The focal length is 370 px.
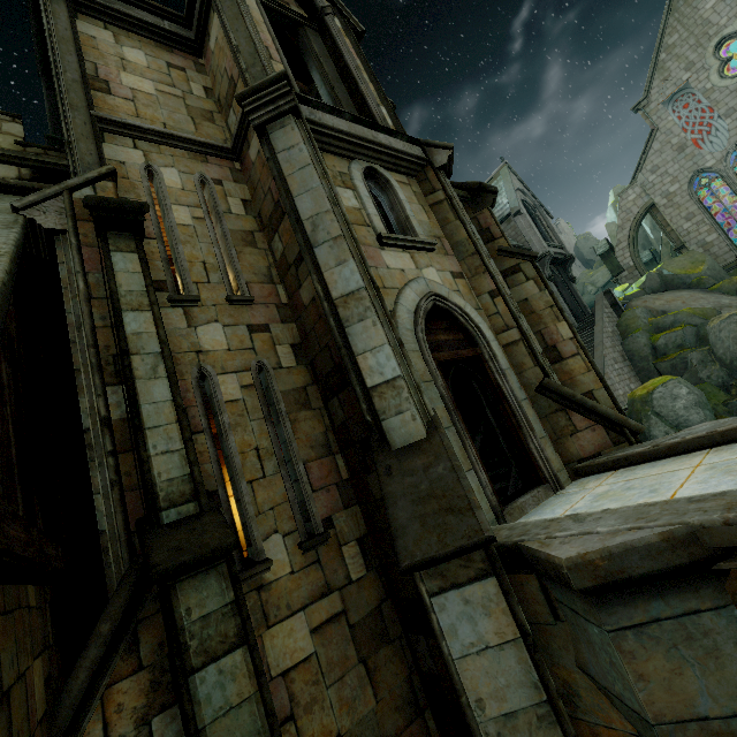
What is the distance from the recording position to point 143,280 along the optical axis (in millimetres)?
5430

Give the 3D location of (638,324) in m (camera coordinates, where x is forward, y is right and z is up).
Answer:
(22.70, 16.64, 2.73)

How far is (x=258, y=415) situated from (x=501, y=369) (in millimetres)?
4395

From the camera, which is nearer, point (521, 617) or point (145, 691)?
point (521, 617)

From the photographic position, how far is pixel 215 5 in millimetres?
7762

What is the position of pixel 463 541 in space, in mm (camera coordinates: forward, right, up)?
(3502, 903, -1647)

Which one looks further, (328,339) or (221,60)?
(221,60)

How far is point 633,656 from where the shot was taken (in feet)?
8.89

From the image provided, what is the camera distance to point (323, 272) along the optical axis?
536 centimetres

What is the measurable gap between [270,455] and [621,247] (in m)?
35.6

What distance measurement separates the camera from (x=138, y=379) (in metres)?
4.81

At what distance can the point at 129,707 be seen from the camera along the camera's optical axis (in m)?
3.63

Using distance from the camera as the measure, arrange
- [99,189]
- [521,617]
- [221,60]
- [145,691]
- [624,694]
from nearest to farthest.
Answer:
[624,694]
[521,617]
[145,691]
[99,189]
[221,60]

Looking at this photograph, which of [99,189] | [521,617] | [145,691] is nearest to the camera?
[521,617]

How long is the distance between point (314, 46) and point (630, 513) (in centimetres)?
1244

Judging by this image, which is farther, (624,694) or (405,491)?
(405,491)

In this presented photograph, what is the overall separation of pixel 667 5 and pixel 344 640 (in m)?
43.1

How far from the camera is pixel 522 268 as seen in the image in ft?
31.5

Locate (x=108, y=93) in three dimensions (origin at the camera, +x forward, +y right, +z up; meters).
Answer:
(7.29, -5.14, 5.43)

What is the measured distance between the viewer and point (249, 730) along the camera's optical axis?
355 centimetres

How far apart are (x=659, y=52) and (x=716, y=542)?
40087mm

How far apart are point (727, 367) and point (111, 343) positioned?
21742mm

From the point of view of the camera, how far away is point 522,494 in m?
5.99
